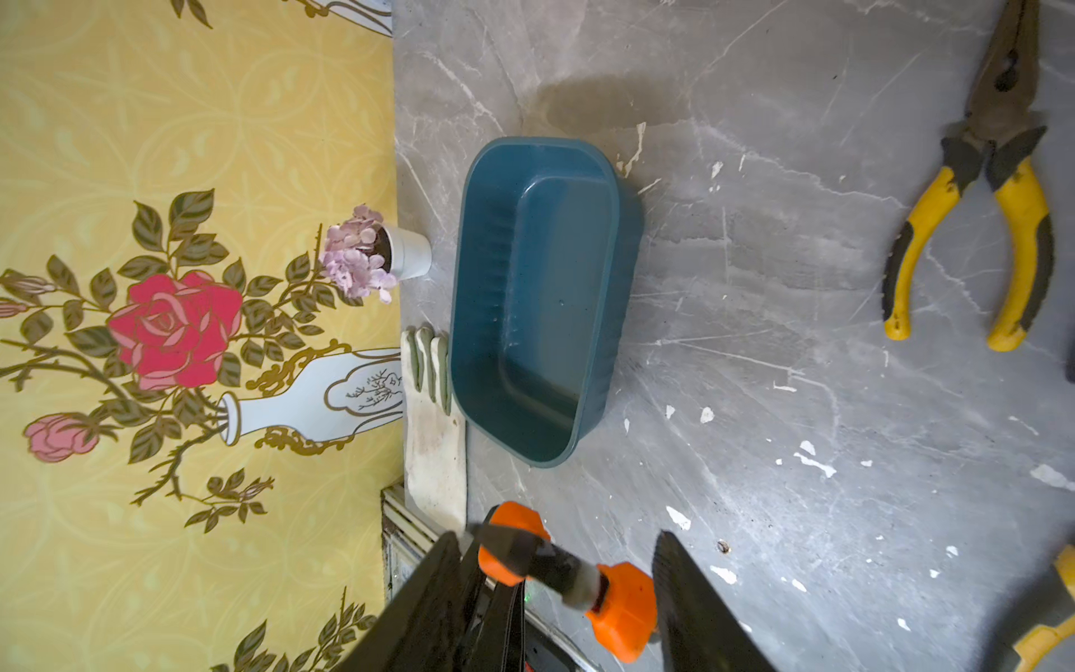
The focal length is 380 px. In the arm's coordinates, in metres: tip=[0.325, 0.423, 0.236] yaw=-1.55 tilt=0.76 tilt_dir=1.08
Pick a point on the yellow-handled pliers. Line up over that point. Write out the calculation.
Yellow-handled pliers: pixel (991, 124)
Spot straight below the gripper: (756, 385)
Offset right in the picture ≈ 0.096 m
Offset up in the picture ≈ 0.136 m
Picture right, in the arm's axes = (cos(yaw), sin(yaw)) = (cos(-1.55), sin(-1.55)) = (0.021, -1.000)
Picture up, in the arm's axes = (-sin(yaw), cos(yaw)) = (1.000, 0.021)
Move = offset right × picture right + offset up × picture up = 0.096 × (0.021, -1.000) + 0.136 × (1.000, 0.021) = (0.138, -0.093) m
Target = tip + move = (0.325, 0.423) + (0.138, -0.093) = (0.463, 0.330) m
Length of the move = √(0.138² + (-0.093)²) = 0.166 m
Lined up to begin with (within 0.02 m)? 0.166 ≥ 0.02, so no
